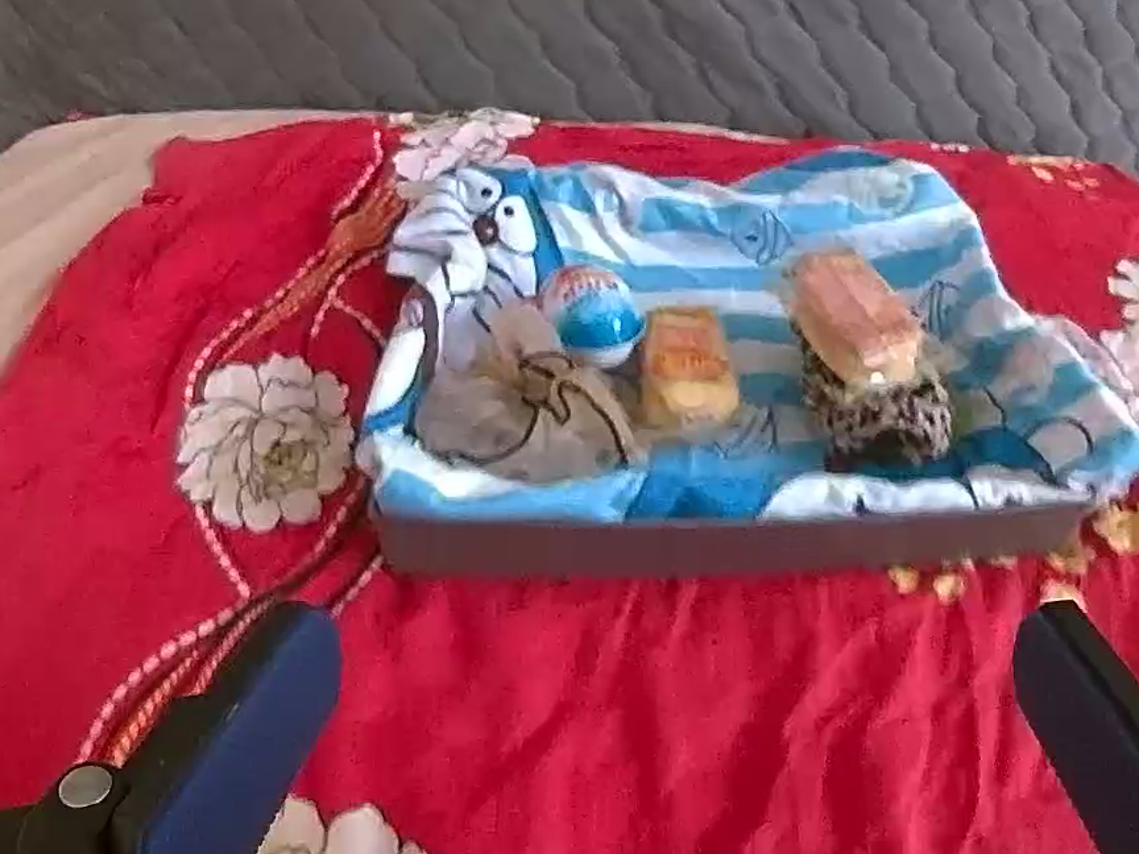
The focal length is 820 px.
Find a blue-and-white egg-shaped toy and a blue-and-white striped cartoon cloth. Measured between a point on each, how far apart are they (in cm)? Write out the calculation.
Blue-and-white egg-shaped toy: pixel (583, 299), depth: about 36.3 cm
Blue-and-white striped cartoon cloth: pixel (1038, 425), depth: about 35.0 cm
Difference across the image: about 21.6 cm
Depth difference = 36.3 - 35.0 = 1.3 cm
Total distance = sqrt(difference across the image^2 + depth difference^2) = sqrt(21.6^2 + 1.3^2) = 21.6 cm
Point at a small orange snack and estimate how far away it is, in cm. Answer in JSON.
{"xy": [854, 323], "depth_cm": 34.3}
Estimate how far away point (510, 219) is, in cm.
43.1
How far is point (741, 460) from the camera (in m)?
0.363
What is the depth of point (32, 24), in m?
0.502
